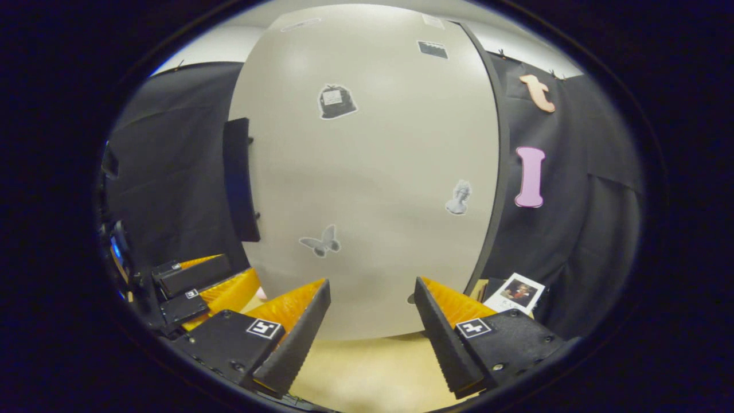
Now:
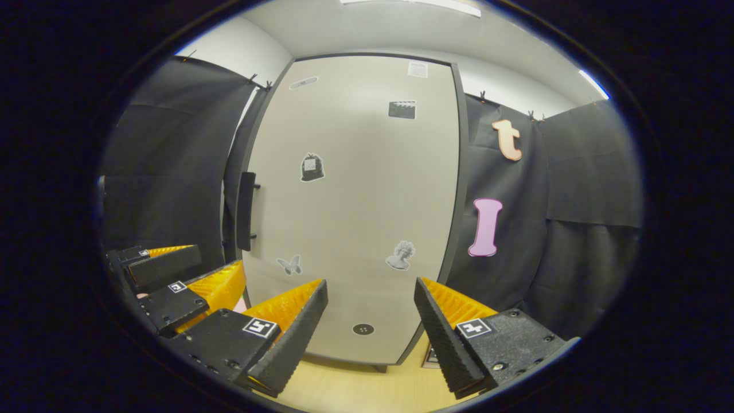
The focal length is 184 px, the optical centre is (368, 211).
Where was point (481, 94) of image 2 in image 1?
[500, 51]
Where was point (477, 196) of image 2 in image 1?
[519, 144]
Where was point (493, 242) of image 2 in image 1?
[539, 193]
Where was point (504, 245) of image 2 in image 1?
[550, 197]
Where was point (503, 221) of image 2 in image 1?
[546, 172]
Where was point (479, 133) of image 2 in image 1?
[509, 85]
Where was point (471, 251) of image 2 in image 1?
[518, 201]
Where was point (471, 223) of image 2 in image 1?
[516, 171]
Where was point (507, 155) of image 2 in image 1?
[541, 107]
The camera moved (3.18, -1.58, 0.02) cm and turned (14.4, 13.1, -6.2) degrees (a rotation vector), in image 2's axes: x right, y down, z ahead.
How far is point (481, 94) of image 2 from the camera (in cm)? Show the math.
In image 1: (500, 51)
Lens distortion: too large to triangulate
Estimated depth: about 63.6 cm
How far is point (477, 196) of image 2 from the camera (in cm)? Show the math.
In image 1: (519, 144)
Lens distortion: too large to triangulate
Estimated depth: about 68.1 cm
